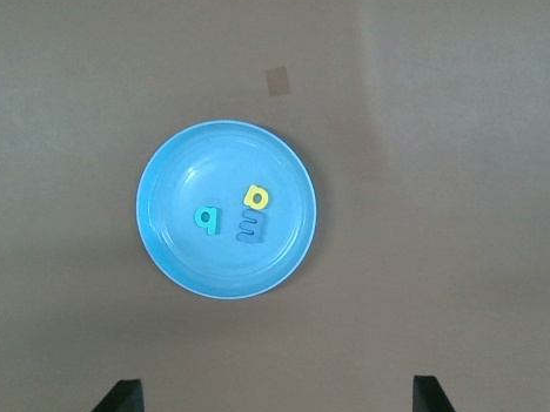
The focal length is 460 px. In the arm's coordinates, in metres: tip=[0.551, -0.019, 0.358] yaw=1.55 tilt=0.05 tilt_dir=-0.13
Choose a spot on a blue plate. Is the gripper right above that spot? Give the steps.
Blue plate: pixel (220, 252)
Going straight down, the gripper lands at: (301, 227)
Error right in the picture: about -0.094 m
Error up in the picture: about -0.029 m
Picture right, in the arm's axes = (cos(yaw), sin(yaw)) = (cos(1.55), sin(1.55)) = (0.021, 1.000)
Picture up, in the arm's axes = (-sin(yaw), cos(yaw)) = (-1.000, 0.021)
Move = error right * picture right + error up * picture up = -0.094 * (0.021, 1.000) + (-0.029) * (-1.000, 0.021) = (0.027, -0.095) m
New position = tip + move = (0.551, -0.019) + (0.027, -0.095) = (0.578, -0.114) m
Length of the move = sqrt(0.027^2 + (-0.095)^2) = 0.099 m
Lined up (within 0.02 m)? 0.099 >= 0.02, so no
